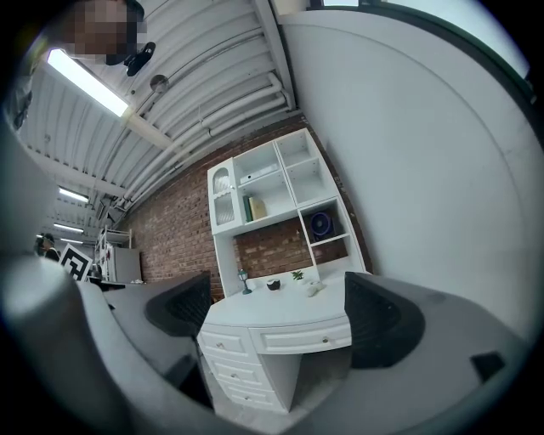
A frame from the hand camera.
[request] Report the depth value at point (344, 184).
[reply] 1109 mm
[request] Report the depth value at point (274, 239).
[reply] 1190 mm
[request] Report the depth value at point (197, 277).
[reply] 69 mm
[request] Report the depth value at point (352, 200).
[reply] 1050 mm
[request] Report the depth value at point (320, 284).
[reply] 656 mm
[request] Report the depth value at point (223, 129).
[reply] 1398 mm
